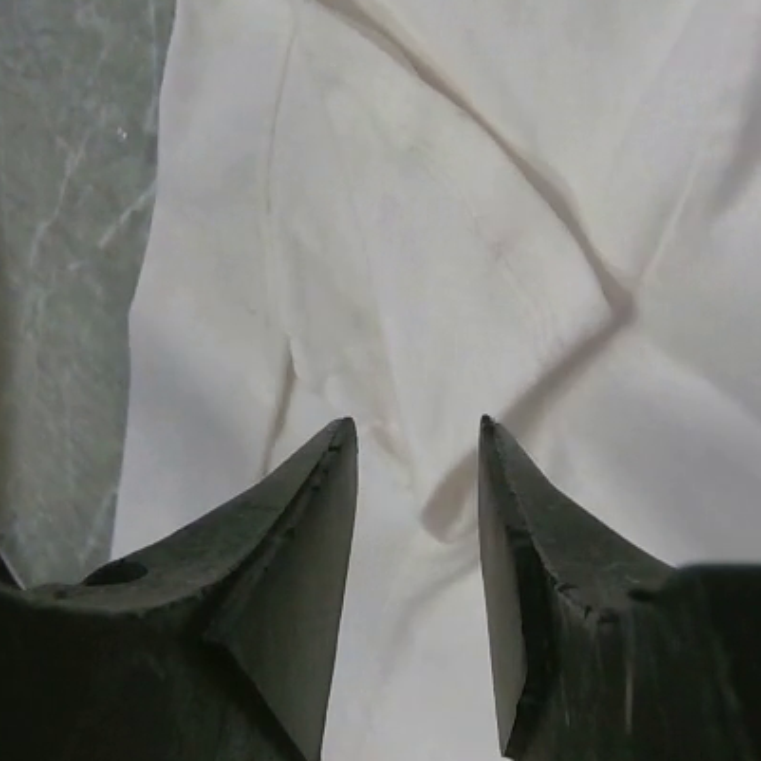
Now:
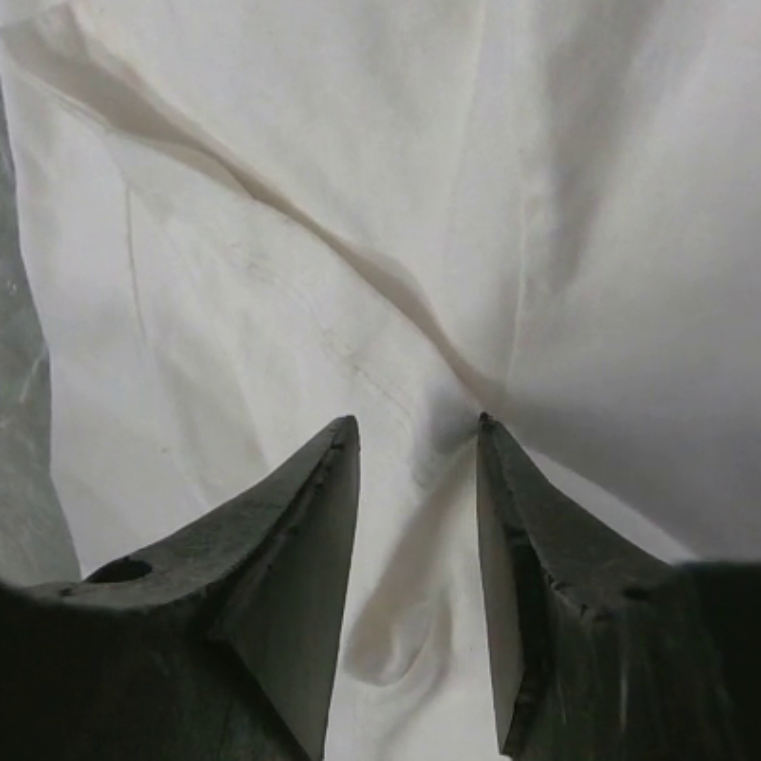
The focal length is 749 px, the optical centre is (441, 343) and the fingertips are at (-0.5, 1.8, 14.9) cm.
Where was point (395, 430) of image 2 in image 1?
[521, 316]
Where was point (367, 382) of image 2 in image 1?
[505, 269]
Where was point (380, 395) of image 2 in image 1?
[515, 283]
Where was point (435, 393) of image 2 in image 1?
[569, 290]
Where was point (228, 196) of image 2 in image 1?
[407, 81]
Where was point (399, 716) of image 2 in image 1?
[437, 581]
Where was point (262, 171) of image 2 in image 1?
[444, 66]
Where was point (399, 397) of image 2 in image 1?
[532, 288]
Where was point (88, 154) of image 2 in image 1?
[257, 19]
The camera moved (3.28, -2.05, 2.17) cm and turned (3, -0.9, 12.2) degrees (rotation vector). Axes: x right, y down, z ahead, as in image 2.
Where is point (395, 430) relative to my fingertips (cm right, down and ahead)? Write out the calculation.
In image 1: (521, 316)
Lens distortion: small
Corrected for the turn = (521, 316) rotated by (-3, 0.9, -12.2) degrees = (529, 337)
Parallax in x = 529 − 395 = 134 px
Pixels from centre = 529 − 441 = 88 px
Depth = (focal length × move right − pixels from centre × move ahead) / parallax = (749 × 3.28 − 88 × 2.17) / 134 = (2456.72 − 190.96) / 134 = 2265.76 / 134 = 16.9 cm
Right of the camera = (x − centre x) × depth / focal length = (395 − 441) × 16.9 / 749 = -1.0 cm
Down from the camera = (y − centre y) × depth / focal length = (430 − 343) × 16.9 / 749 = 2.0 cm
Offset = (right, down, depth) − fingertips = (-1.0, 2.0, 16.9) − (-0.5, 1.8, 14.9) = (-0.5, 0.2, 2.0) cm
If I closed now, would that point be between the fingertips? maybe
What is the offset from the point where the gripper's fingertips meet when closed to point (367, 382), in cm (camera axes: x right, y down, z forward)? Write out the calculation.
In image 1: (505, 269)
Lens distortion: small
Corrected for the turn = (505, 269) rotated by (-3, 0.9, -12.2) degrees = (504, 295)
Parallax in x = 504 − 367 = 137 px
Pixels from centre = 504 − 441 = 63 px
Depth = (focal length × move right − pixels from centre × move ahead) / parallax = (749 × 3.28 − 63 × 2.17) / 137 = (2456.72 − 136.71) / 137 = 2320.01 / 137 = 16.9 cm
Right of the camera = (x − centre x) × depth / focal length = (367 − 441) × 16.9 / 749 = -1.7 cm
Down from the camera = (y − centre y) × depth / focal length = (382 − 343) × 16.9 / 749 = 0.9 cm
Offset = (right, down, depth) − fingertips = (-1.7, 0.9, 16.9) − (-0.5, 1.8, 14.9) = (-1.2, -0.9, 2.0) cm
If I closed now, would that point be between the fingertips? no
